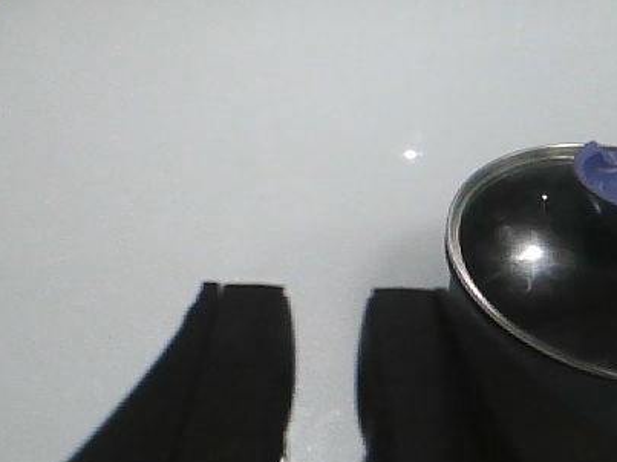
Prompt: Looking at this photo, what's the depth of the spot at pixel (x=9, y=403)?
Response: The distance from the camera to the spot at pixel (x=9, y=403) is 0.435 m.

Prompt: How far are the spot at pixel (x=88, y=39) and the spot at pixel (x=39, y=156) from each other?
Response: Going straight from the spot at pixel (x=88, y=39) to the spot at pixel (x=39, y=156) covers 0.195 m.

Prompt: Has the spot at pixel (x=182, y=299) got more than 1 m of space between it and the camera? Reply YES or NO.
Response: NO.

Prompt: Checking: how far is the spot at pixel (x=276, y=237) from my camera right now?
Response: The spot at pixel (x=276, y=237) sits 0.524 m from the camera.

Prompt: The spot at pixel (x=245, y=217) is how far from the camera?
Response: In this image, the depth of the spot at pixel (x=245, y=217) is roughly 0.541 m.

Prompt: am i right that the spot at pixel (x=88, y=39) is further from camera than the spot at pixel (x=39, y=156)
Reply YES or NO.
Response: YES.

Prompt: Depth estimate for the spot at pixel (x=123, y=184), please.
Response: From the viewpoint of this photo, the spot at pixel (x=123, y=184) is 0.576 m away.

